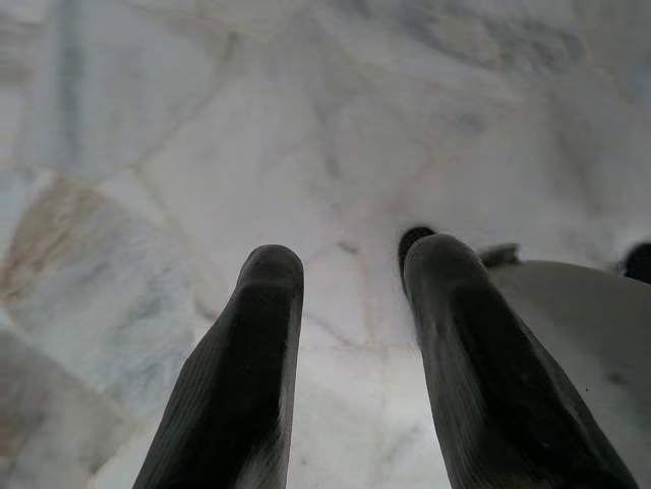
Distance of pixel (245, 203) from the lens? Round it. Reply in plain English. 66 centimeters from the camera.
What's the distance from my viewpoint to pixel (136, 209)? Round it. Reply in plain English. 69 centimeters.
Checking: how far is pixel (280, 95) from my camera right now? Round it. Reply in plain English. It's roughly 64 centimeters from the lens.
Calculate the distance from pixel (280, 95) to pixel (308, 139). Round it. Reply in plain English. Roughly 8 centimeters.
